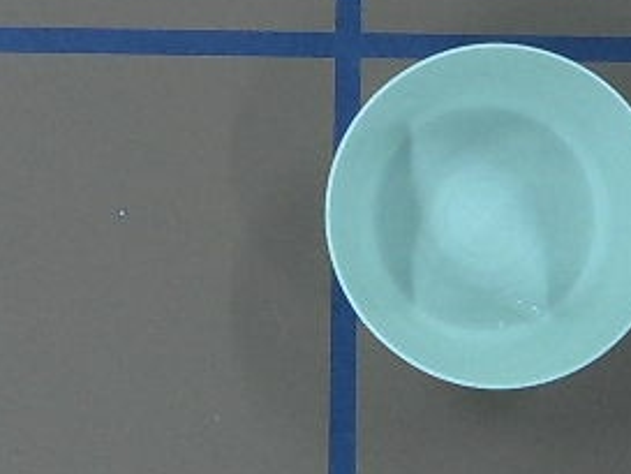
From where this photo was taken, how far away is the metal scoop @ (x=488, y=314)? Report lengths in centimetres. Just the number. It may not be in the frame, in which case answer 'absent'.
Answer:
absent
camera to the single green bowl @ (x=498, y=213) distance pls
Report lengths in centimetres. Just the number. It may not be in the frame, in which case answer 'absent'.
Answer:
41.2
